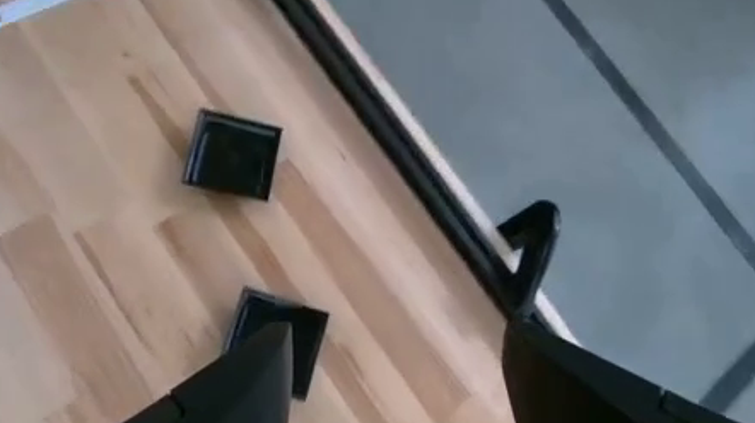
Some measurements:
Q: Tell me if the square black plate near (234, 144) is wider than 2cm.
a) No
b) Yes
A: b
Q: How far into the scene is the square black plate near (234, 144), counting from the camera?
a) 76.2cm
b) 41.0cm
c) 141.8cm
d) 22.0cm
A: b
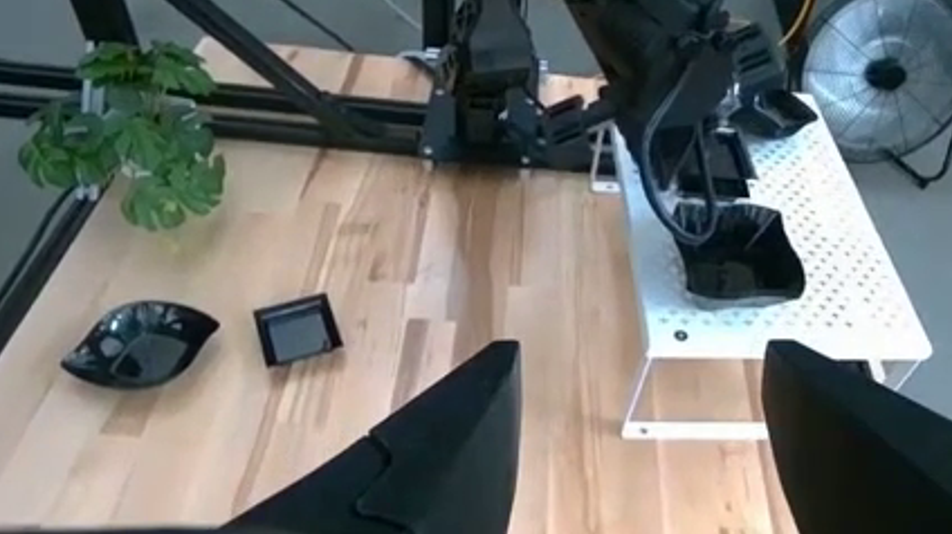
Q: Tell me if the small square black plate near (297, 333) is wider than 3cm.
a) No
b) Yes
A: b
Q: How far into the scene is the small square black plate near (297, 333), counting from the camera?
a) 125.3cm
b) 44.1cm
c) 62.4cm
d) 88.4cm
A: c
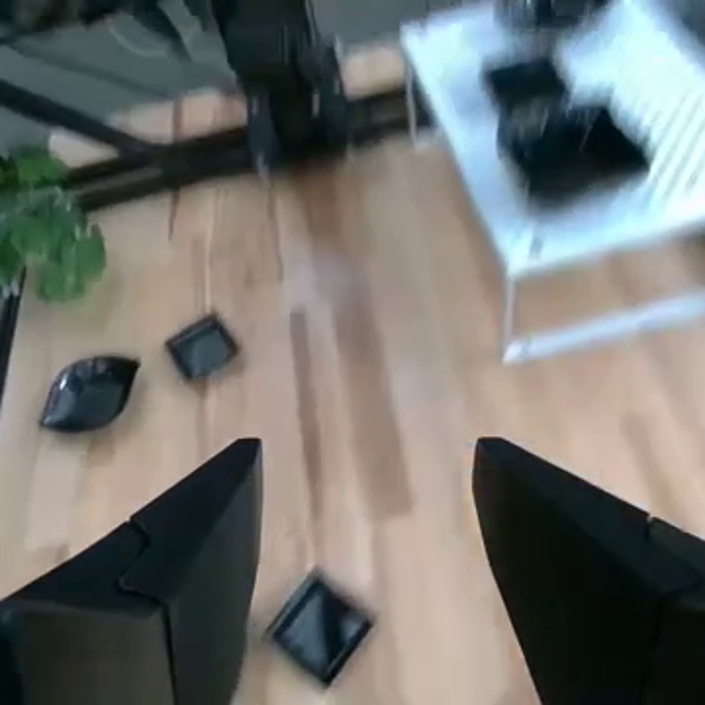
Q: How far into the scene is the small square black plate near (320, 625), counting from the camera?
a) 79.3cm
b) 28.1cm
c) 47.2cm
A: c
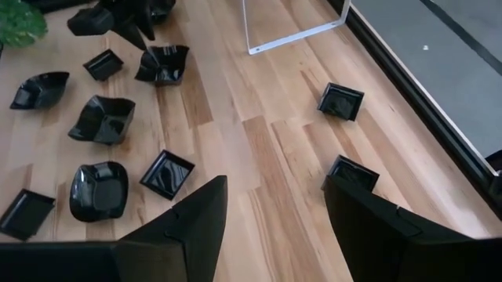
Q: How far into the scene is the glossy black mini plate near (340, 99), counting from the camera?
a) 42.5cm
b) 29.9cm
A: a
